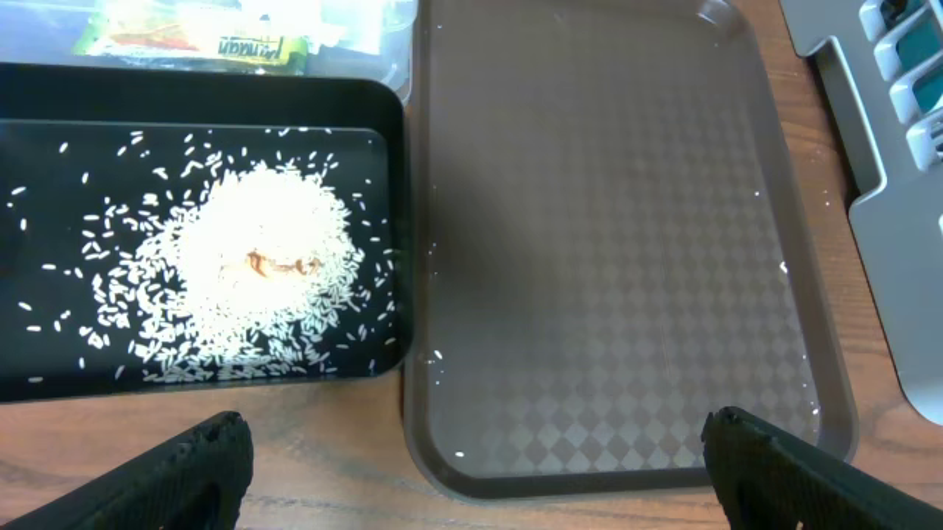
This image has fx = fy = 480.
the black tray at (289, 117) lateral displacement from the gripper axis	Left 4.9 inches.
the black tray at (289, 117) range from camera	12.5 inches.
Up/down (gripper camera) from the gripper axis to the black tray at (289, 117)	Up.
